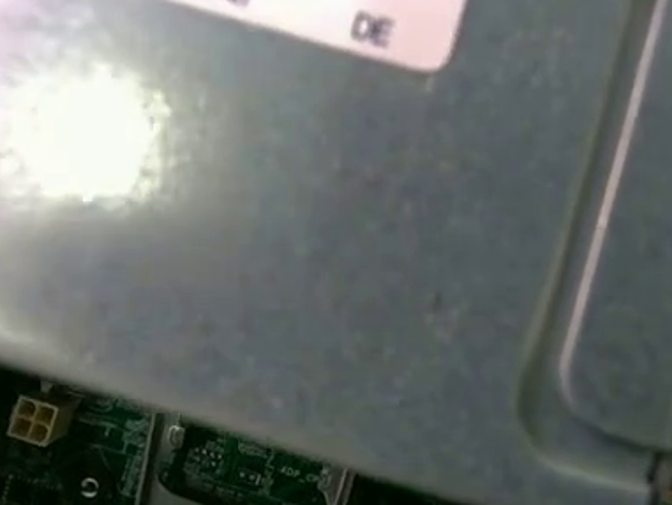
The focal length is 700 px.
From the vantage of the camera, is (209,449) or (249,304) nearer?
(249,304)

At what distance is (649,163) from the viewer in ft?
0.11

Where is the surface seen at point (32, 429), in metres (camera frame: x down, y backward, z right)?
(0.041, -0.165, -0.071)

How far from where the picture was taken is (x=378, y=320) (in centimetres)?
3.4

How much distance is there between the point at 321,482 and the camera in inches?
6.88

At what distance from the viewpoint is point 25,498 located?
0.576 ft

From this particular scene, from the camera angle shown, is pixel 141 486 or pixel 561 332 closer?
pixel 561 332

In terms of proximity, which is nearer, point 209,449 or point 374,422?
point 374,422

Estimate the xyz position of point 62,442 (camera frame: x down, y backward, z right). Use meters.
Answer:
(0.048, -0.176, -0.068)

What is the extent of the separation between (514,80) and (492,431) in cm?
1.7

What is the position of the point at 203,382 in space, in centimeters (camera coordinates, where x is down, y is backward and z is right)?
(0.6, -3.4, -0.6)

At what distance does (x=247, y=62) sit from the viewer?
35mm

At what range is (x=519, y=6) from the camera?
0.04m

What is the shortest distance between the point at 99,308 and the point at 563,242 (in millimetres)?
23

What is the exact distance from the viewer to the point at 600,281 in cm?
3.4

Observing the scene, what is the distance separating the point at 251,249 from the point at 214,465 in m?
0.15

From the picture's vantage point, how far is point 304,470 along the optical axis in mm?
176

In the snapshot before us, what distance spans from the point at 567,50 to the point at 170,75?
0.065 feet

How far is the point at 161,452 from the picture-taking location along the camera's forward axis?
17.6 centimetres
